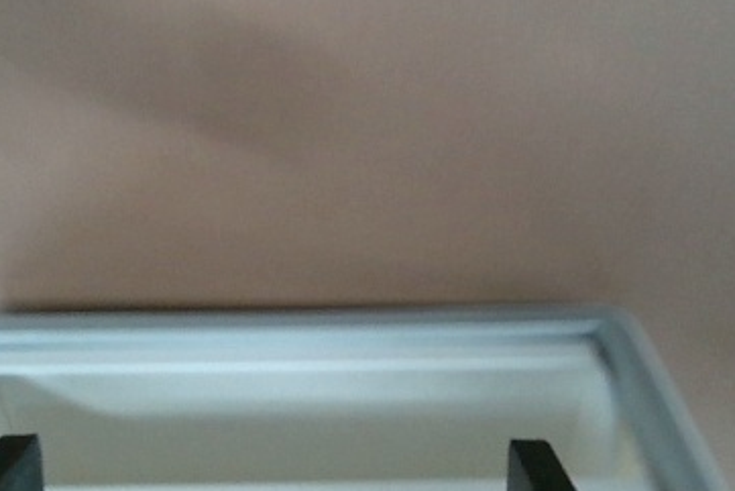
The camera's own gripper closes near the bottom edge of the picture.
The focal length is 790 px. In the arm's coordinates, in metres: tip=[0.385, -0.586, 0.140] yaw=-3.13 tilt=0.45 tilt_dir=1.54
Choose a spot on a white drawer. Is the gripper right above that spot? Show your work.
White drawer: pixel (277, 345)
Where the gripper would land: (300, 146)
Error right in the picture ≈ -0.011 m
Error up in the picture ≈ -0.080 m
Picture right, in the arm's axes = (cos(yaw), sin(yaw)) = (cos(-3.13), sin(-3.13)) = (-1.000, -0.012)
Picture up, in the arm's axes = (-sin(yaw), cos(yaw)) = (0.012, -1.000)
Move = error right × picture right + error up × picture up = -0.011 × (-1.000, -0.012) + (-0.080) × (0.012, -1.000) = (0.010, 0.080) m
New position = tip + move = (0.385, -0.586) + (0.010, 0.080) = (0.395, -0.506) m
Distance to move = √(0.010² + 0.080²) = 0.081 m
Lined up (within 0.02 m)? 0.081 ≥ 0.02, so no
